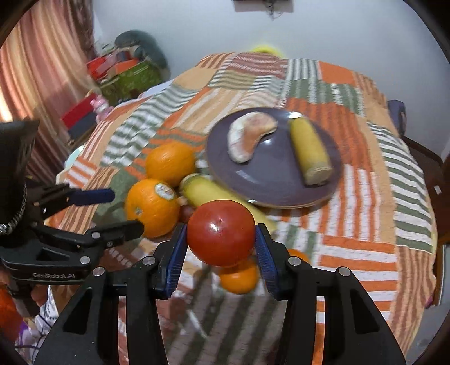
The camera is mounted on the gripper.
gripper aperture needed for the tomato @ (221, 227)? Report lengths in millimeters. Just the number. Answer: 44
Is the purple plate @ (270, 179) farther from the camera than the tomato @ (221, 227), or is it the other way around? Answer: purple plate
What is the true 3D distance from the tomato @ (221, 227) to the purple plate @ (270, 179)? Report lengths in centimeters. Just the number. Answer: 12.6
